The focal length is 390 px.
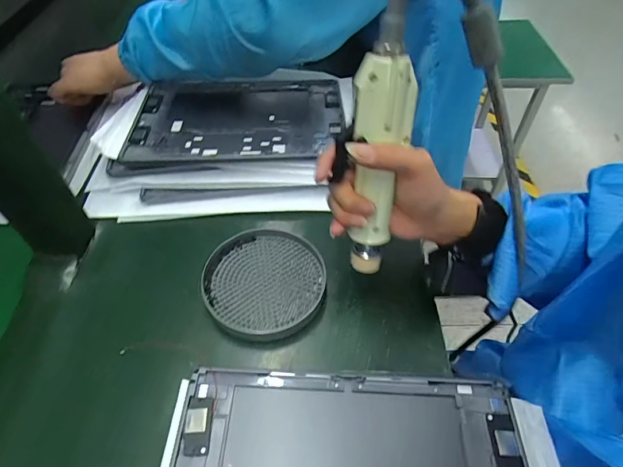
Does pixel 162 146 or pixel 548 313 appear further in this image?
pixel 162 146

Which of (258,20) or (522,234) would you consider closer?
(522,234)

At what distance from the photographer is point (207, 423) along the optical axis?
29.6cm

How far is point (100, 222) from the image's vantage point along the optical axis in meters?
0.426

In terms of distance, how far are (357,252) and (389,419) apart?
13.4cm

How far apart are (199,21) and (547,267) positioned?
448mm

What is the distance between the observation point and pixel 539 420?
29.8cm

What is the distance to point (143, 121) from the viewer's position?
48.4cm

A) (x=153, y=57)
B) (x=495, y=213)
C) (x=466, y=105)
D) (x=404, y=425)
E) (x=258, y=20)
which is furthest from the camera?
(x=466, y=105)

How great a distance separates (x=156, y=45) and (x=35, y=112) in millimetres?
260

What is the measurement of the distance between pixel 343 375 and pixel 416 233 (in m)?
0.133

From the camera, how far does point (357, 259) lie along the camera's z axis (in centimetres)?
33.9

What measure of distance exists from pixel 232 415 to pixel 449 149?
683mm

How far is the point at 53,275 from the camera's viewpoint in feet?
1.239

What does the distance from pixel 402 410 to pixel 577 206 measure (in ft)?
0.816

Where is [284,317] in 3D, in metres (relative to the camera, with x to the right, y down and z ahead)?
(-0.024, 0.076, 0.352)

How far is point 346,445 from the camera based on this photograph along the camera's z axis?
0.294 meters

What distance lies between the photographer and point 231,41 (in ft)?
1.475

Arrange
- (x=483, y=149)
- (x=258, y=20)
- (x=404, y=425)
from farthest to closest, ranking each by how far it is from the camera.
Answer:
(x=483, y=149) → (x=258, y=20) → (x=404, y=425)

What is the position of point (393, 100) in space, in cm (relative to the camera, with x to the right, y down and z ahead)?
(5.7, -9.2, 27.0)

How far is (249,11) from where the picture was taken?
0.426 m

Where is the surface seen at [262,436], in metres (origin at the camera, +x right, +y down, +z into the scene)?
(-0.037, 0.152, 0.293)
